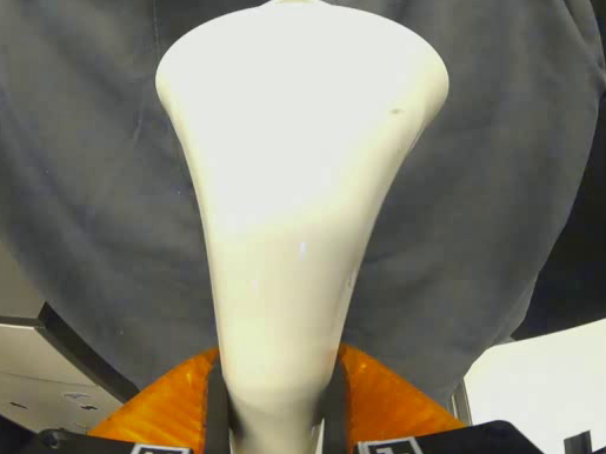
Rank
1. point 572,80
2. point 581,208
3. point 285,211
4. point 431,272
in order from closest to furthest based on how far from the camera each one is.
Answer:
point 285,211 < point 572,80 < point 431,272 < point 581,208

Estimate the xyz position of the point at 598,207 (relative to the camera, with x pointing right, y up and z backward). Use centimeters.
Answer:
(83.9, 3.6, -85.5)

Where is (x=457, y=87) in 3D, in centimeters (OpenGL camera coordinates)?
(8.8, 8.7, -19.2)

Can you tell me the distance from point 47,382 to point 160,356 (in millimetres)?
230

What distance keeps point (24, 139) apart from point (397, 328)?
1.041 ft

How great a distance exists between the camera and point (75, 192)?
0.21 metres

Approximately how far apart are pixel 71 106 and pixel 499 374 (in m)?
0.83

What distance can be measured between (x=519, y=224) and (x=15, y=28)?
1.147 ft

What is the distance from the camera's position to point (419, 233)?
0.817 ft

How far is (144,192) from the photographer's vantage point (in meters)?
0.22

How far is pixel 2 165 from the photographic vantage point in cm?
18.9

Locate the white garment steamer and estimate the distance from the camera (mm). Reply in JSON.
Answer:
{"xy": [294, 199], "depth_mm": 102}

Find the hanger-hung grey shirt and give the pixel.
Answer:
[77, 106]

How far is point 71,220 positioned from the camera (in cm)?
22.8

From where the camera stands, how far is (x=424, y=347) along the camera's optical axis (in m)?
0.32

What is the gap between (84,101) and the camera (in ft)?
0.60

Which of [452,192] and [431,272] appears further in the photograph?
[431,272]

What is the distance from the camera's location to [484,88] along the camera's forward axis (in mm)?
191

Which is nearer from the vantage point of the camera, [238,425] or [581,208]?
[238,425]
